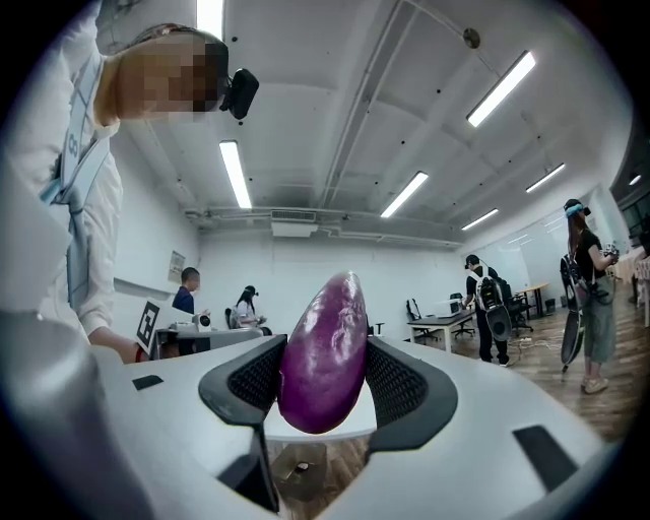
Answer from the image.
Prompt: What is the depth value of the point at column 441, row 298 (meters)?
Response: 4.046 m

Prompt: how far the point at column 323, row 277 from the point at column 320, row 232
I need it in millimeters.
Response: 1153 mm

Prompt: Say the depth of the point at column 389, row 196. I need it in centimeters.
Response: 351.4 cm

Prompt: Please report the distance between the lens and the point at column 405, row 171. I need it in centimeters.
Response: 273.6 cm

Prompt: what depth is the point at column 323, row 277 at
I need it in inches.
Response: 137.9 in

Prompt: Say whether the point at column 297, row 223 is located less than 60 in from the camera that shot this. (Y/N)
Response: N

